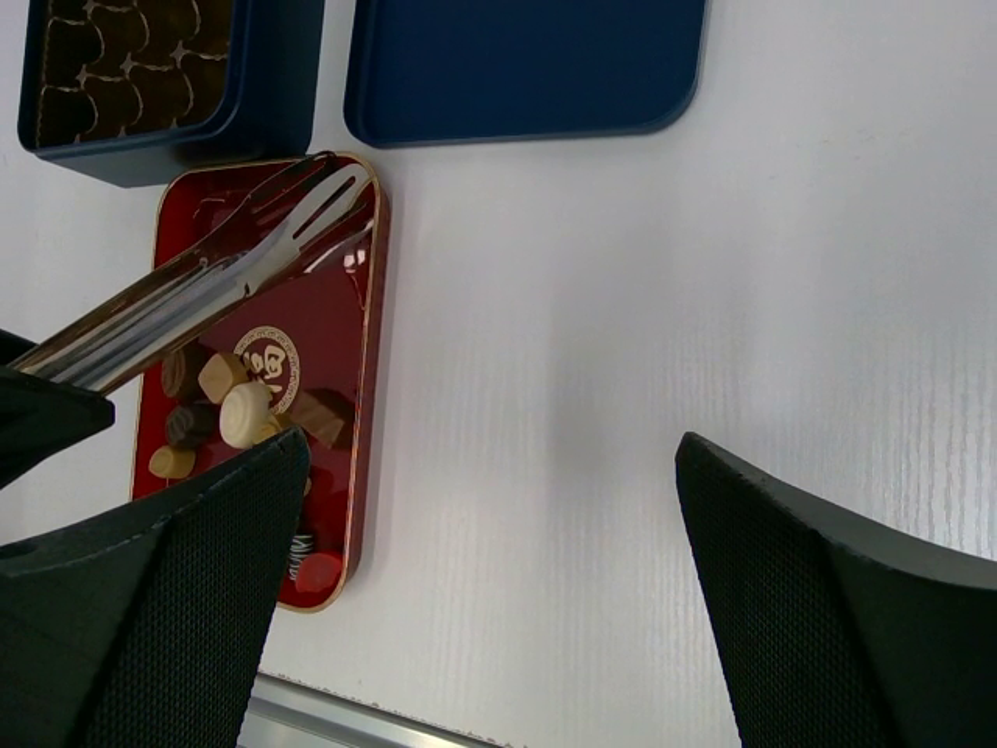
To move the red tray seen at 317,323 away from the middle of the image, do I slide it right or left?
left
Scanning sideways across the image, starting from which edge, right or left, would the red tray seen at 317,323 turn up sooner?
left
